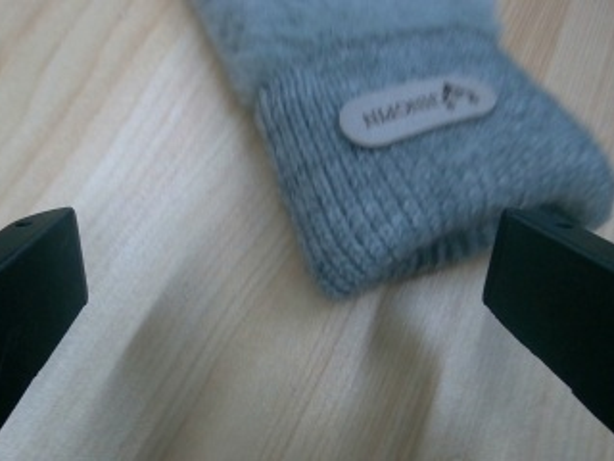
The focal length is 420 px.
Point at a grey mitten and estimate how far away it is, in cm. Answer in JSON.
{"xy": [421, 139], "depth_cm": 9.7}
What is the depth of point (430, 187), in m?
0.09
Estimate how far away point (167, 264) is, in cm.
12.1
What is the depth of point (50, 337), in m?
0.07
